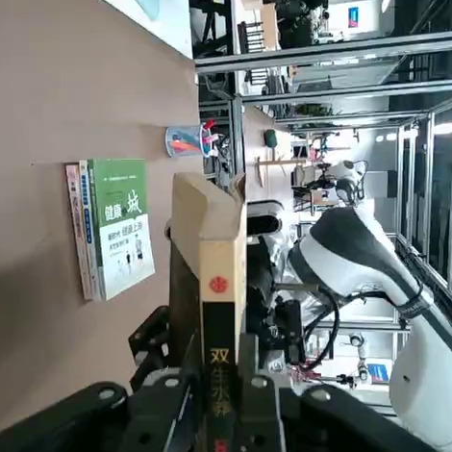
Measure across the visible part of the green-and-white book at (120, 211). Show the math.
Real size: about 23.7 cm
Endpoints: (116, 159), (127, 288)
Size in the image = sqrt((127 - 116)^2 + (288 - 159)^2) = 129 px
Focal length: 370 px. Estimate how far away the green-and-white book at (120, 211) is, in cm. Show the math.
Distance = focal length * real size / size in the image = 370 * 23.7 / 129 = 68.0 cm
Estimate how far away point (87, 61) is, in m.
0.648
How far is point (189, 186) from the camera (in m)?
0.170
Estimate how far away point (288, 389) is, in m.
0.115
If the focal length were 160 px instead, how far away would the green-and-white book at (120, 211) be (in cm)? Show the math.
Distance = focal length * real size / size in the image = 160 * 23.7 / 129 = 29.4 cm
